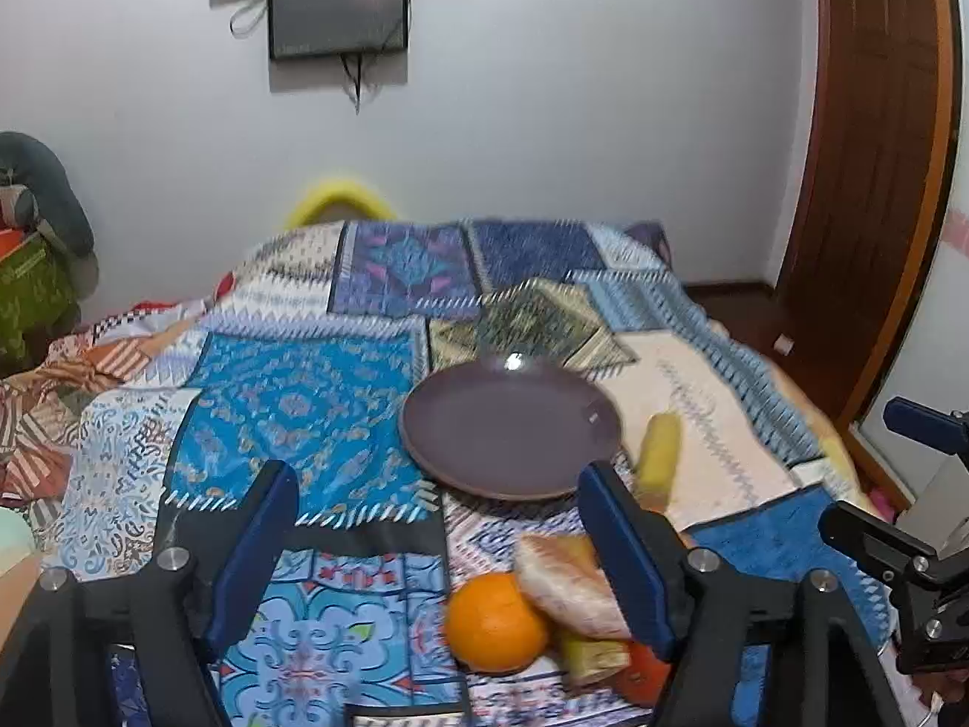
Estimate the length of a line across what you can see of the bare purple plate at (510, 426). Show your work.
Physical size: about 18.9 cm
Edge pixels: (403, 405), (617, 449)
Apparent size = sqrt((617 - 403)^2 + (449 - 405)^2) = 218 px
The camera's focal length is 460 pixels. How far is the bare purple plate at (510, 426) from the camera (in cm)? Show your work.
Depth = focal length * physical size / apparent size = 460 * 18.9 / 218 = 39.9 cm
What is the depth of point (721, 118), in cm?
141.0
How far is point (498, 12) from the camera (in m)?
1.108
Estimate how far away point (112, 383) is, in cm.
64.8
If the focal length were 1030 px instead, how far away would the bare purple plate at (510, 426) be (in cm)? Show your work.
Depth = focal length * physical size / apparent size = 1030 * 18.9 / 218 = 89.3 cm
